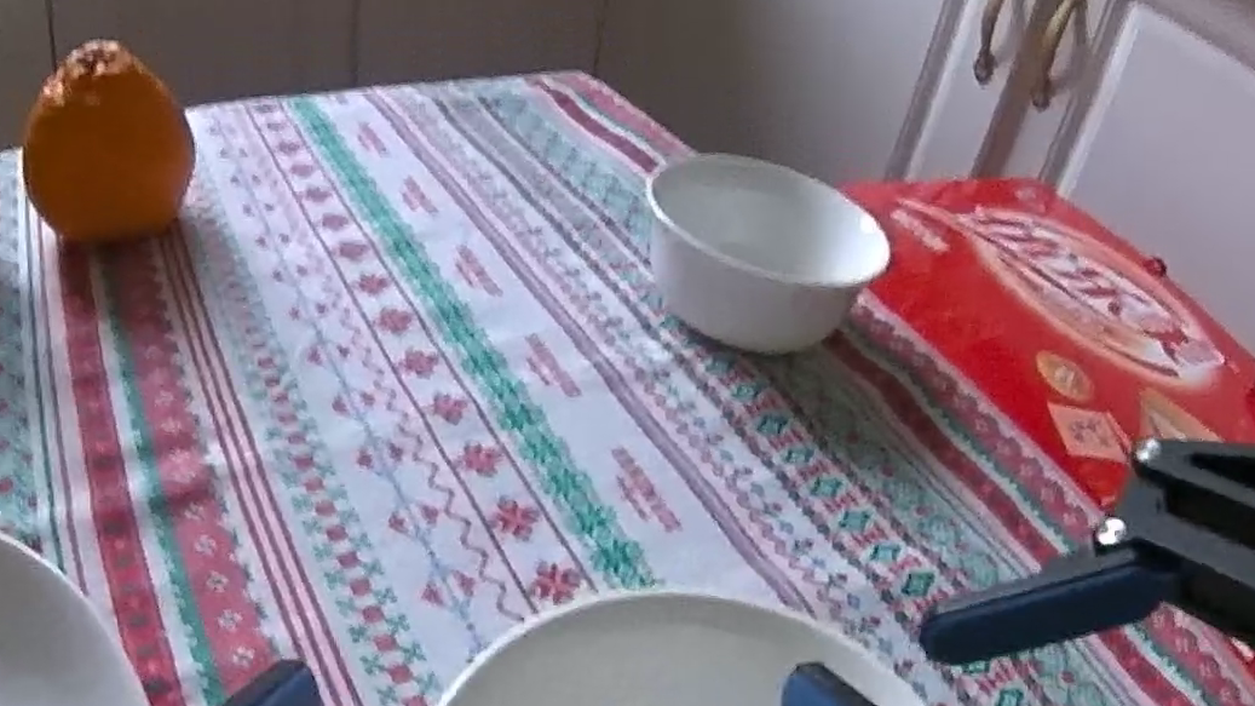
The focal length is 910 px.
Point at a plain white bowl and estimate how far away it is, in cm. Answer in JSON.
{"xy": [801, 252], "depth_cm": 40.4}
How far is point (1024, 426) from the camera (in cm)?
39.6
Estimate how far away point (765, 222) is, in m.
0.41
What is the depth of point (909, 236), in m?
0.51
